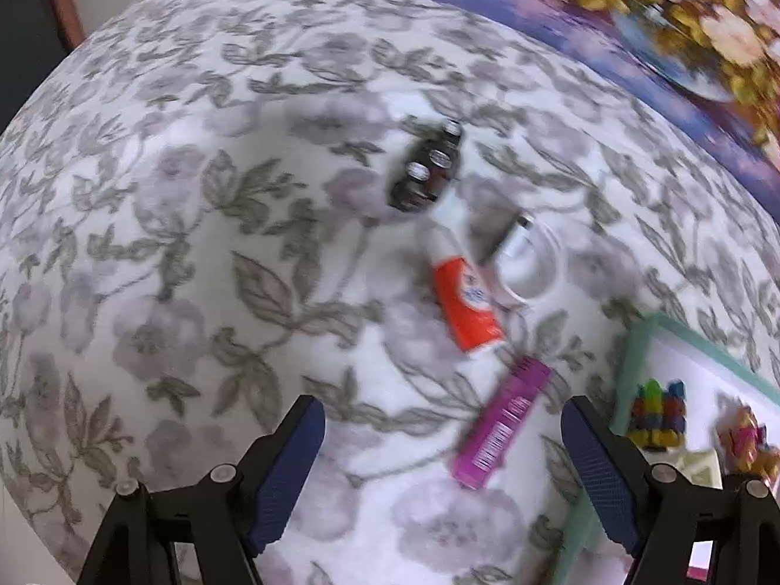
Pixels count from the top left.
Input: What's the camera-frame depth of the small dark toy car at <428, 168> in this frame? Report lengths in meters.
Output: It's about 0.199 meters away.
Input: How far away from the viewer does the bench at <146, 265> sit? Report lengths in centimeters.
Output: 17.8 centimeters, roughly.
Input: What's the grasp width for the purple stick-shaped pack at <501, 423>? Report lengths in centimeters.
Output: I'd estimate 2.3 centimeters.
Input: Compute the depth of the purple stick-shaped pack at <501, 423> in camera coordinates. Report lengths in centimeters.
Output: Somewhere near 18.4 centimeters.
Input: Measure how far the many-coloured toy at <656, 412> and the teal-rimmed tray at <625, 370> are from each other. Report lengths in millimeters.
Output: It's about 36 millimeters.
